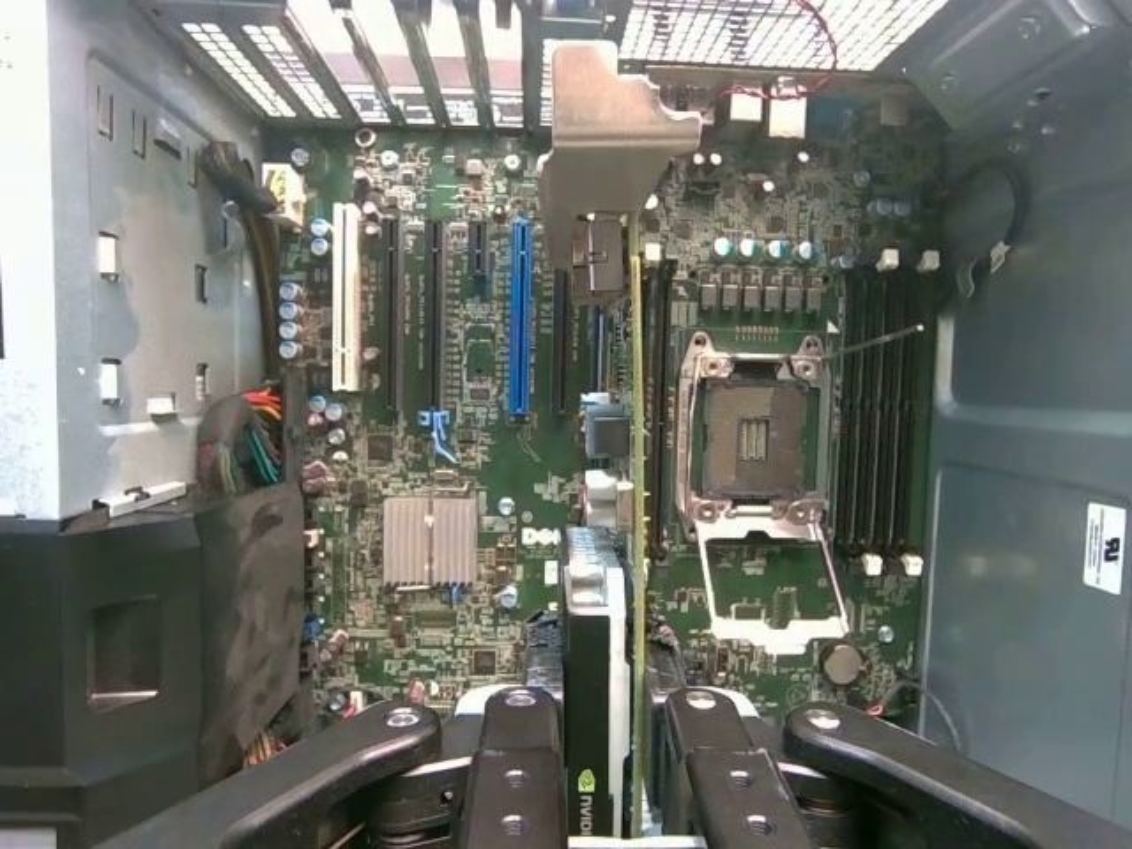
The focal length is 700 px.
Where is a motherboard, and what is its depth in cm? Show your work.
Pixel: (469, 393)
Endpoints: (308, 399), (925, 409)
Span in the image = sqrt((925 - 308)^2 + (409 - 399)^2) = 617 px
Actual span ≈ 30.3 cm
Distance from the camera = focal length * actual span / span in the image = 700 * 30.3 / 617 = 34.4 cm
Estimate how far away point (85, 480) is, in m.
0.20
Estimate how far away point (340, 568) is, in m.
0.34
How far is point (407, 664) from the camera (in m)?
0.34
